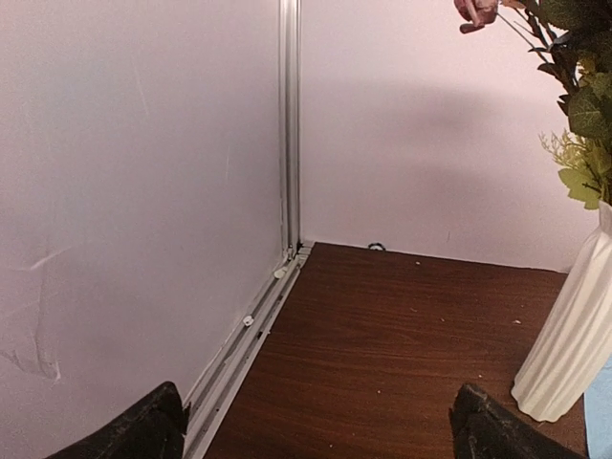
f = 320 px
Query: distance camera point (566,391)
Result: 9.2 inches.
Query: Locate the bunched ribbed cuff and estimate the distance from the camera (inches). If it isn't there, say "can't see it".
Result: can't see it
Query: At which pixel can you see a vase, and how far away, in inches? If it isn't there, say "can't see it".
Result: (575,335), 8.6 inches
